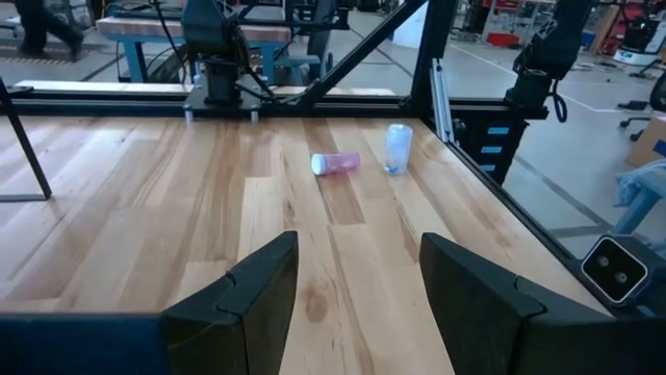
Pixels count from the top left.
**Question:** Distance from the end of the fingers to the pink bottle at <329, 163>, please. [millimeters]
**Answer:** 333mm.

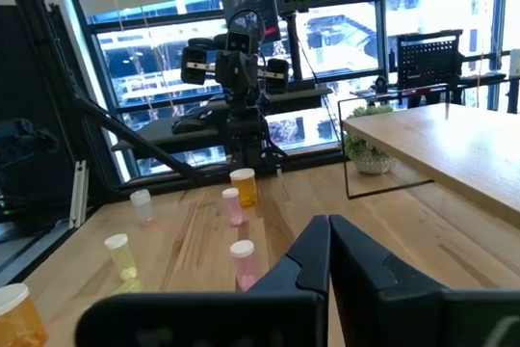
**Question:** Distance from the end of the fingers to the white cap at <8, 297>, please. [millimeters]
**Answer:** 380mm.

